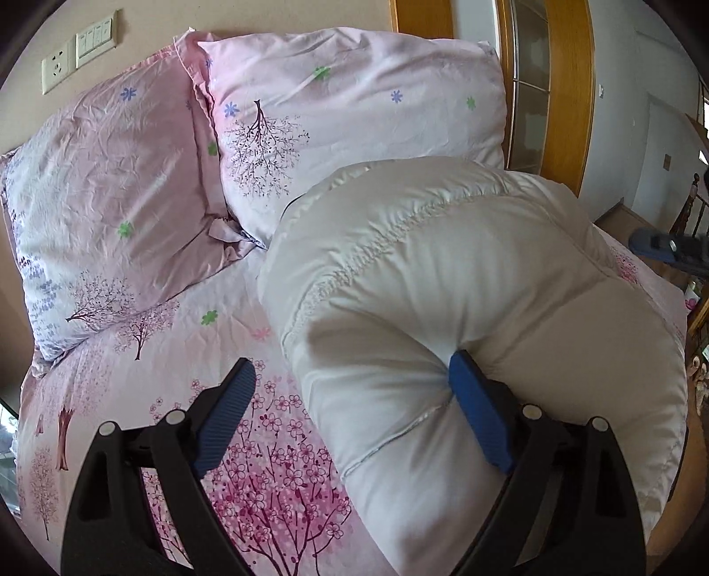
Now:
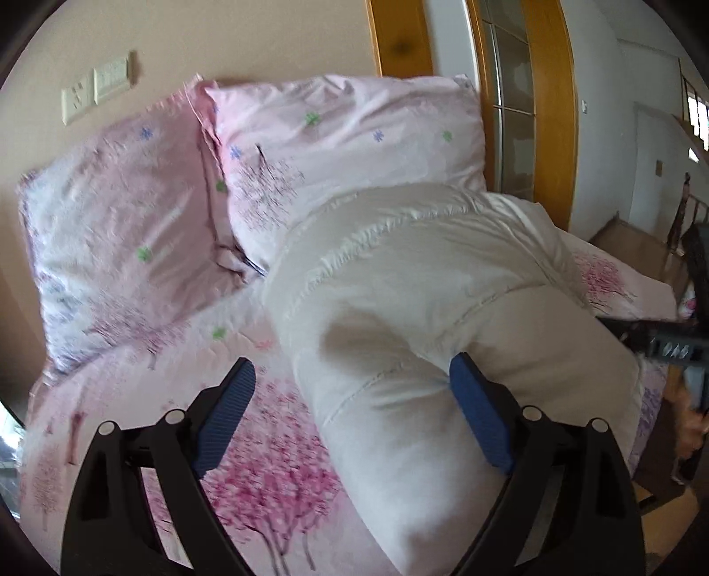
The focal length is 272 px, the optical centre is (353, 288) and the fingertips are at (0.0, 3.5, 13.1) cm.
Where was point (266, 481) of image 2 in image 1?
[270, 500]
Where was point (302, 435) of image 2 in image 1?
[308, 447]
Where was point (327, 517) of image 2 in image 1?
[339, 541]
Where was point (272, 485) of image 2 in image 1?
[277, 505]
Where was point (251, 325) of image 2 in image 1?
[247, 309]
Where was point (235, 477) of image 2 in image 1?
[234, 495]
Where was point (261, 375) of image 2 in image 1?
[259, 372]
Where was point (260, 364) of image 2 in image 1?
[258, 358]
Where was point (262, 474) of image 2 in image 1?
[265, 492]
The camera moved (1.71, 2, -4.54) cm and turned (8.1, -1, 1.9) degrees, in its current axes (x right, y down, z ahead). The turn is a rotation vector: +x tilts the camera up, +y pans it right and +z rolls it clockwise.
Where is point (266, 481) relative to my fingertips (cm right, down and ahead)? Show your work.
In image 1: (270, 500)
Lens distortion: too large to triangulate
Estimated depth ≈ 16.8 cm
Right of the camera ≈ -6.9 cm
Down from the camera ≈ 15.4 cm
From the fingertips = (right, down, depth) − fingertips = (-6.9, 15.4, 16.8) − (0.0, 3.5, 13.1) = (-6.9, 11.9, 3.7) cm
If I closed now, would that point be between the fingertips? no
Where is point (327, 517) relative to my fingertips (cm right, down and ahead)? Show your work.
In image 1: (339, 541)
Lens distortion: too large to triangulate
Estimated depth ≈ 14.0 cm
Right of the camera ≈ -1.9 cm
Down from the camera ≈ 16.1 cm
From the fingertips = (right, down, depth) − fingertips = (-1.9, 16.1, 14.0) − (0.0, 3.5, 13.1) = (-1.9, 12.6, 0.9) cm
If I closed now, would that point be between the fingertips? no
